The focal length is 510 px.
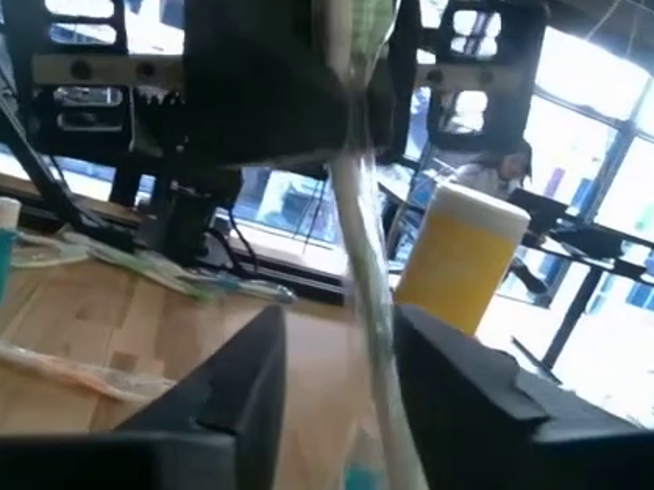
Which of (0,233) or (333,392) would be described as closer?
(0,233)

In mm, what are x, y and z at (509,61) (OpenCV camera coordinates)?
(69, -69, 193)

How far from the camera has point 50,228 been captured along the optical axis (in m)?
0.59

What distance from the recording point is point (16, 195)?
1.980 feet

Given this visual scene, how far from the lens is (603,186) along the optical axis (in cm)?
408.3

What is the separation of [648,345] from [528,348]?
65.84 inches

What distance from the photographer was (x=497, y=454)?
0.211 feet

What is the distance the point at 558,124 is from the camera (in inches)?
150.84

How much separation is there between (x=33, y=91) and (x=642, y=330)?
5369mm

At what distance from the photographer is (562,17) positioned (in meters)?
3.50

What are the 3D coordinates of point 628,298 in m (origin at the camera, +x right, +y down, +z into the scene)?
(2.590, 0.461, 4.487)

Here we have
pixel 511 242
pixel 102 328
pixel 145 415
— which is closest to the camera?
pixel 145 415

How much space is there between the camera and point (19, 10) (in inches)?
5.90

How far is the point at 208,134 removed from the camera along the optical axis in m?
0.15

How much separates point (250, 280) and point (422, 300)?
22.3 cm

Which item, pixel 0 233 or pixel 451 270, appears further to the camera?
pixel 451 270

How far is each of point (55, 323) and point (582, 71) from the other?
4.11 metres

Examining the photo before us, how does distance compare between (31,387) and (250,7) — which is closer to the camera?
(250,7)

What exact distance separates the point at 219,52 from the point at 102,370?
321mm

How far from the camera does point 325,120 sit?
11.3 centimetres

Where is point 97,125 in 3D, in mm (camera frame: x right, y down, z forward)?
(-82, -43, 174)

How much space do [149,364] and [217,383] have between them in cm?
39.2

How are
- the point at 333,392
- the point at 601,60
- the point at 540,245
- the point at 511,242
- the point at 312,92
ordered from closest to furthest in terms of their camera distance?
the point at 312,92, the point at 333,392, the point at 511,242, the point at 540,245, the point at 601,60
